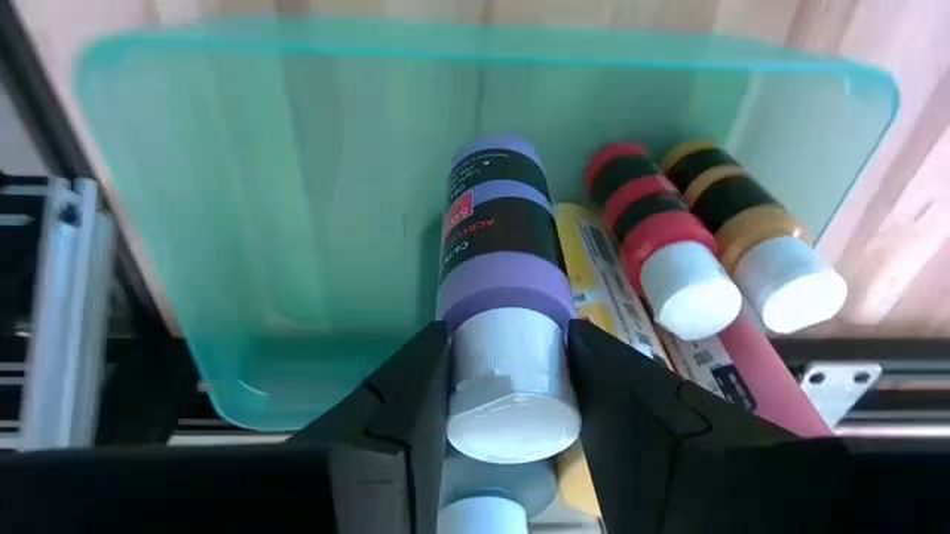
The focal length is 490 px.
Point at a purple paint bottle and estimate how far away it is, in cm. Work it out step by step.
Pixel: (506, 304)
Endpoints: (437, 305), (571, 294)
Apparent span = √((571 − 437)² + (305 − 294)²) = 134 px
Actual span ≈ 3.1 cm
Depth = focal length × actual span ÷ apparent span = 490 × 3.1 ÷ 134 = 11.3 cm
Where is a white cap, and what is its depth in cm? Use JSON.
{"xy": [512, 402], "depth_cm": 9.0}
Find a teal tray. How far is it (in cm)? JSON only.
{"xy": [282, 126], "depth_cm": 21.6}
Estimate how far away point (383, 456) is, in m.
0.053
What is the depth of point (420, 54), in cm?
14.5
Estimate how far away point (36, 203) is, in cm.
23.4
